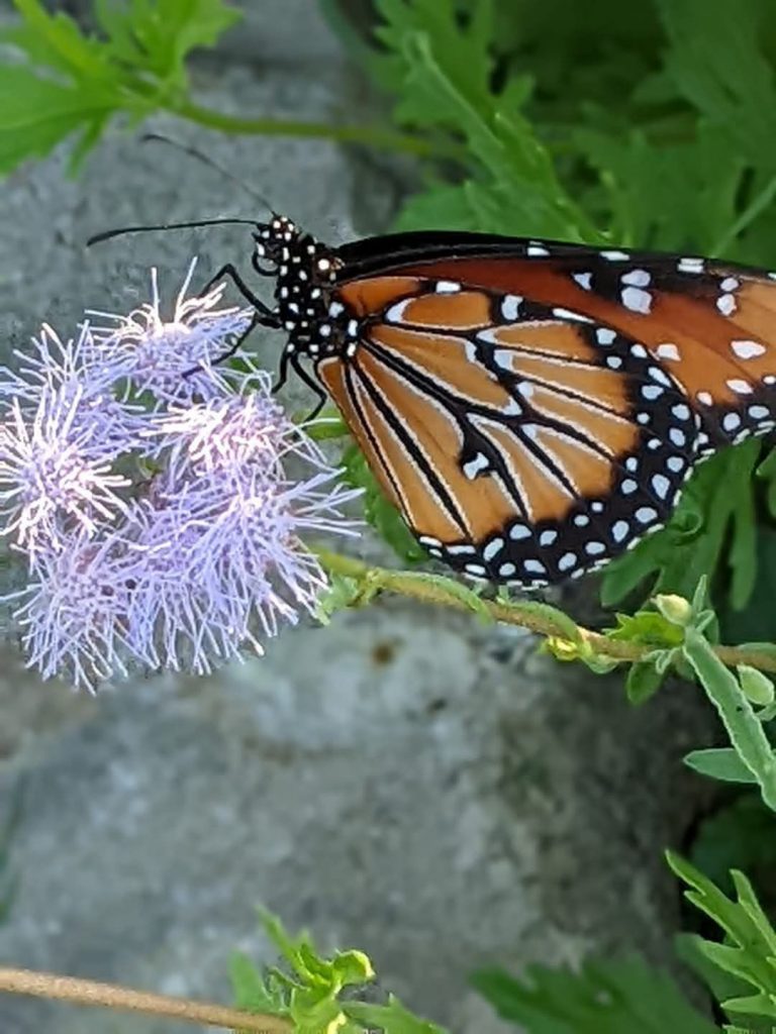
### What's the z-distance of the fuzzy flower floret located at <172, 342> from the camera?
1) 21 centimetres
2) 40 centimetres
1

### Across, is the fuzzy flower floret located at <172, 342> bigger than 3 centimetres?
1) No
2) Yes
1

